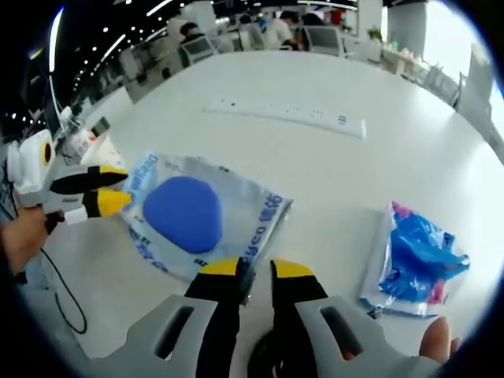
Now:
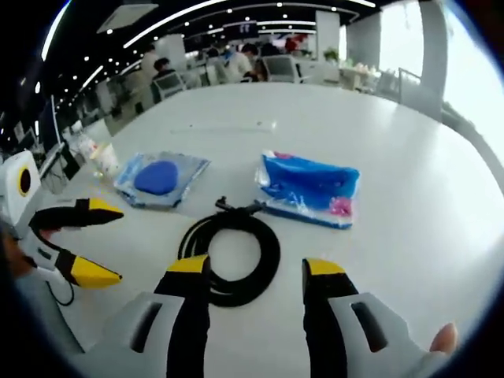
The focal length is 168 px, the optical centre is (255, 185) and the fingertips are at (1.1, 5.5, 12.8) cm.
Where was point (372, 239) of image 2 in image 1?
out of view
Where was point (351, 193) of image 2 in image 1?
[450, 276]
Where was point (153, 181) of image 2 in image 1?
[176, 216]
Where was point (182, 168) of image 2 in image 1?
[228, 201]
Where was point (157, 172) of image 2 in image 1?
[182, 199]
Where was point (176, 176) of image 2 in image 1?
[218, 218]
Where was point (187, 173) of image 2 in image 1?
[241, 216]
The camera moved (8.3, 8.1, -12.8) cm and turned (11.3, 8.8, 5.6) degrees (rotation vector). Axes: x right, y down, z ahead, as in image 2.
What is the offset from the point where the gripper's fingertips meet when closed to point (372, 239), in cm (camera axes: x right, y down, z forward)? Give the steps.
Same point in image 1: out of view, so can't triangulate
Estimated depth ~ 16.4 cm
Right of the camera ~ 14.7 cm
Down from the camera ~ 6.7 cm
Offset = (right, down, depth) - fingertips = (14.7, 6.7, 16.4) - (1.1, 5.5, 12.8) = (13.6, 1.2, 3.6) cm
If I closed now, would that point be between the fingertips? no
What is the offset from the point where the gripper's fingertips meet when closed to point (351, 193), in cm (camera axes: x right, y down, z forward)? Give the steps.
Same point in image 1: (450, 276)
Lens distortion: too large to triangulate
Estimated depth ~ 19.7 cm
Right of the camera ~ 12.9 cm
Down from the camera ~ 1.0 cm
Offset = (right, down, depth) - fingertips = (12.9, 1.0, 19.7) - (1.1, 5.5, 12.8) = (11.8, -4.5, 6.9) cm
If I closed now, would that point be between the fingertips? no
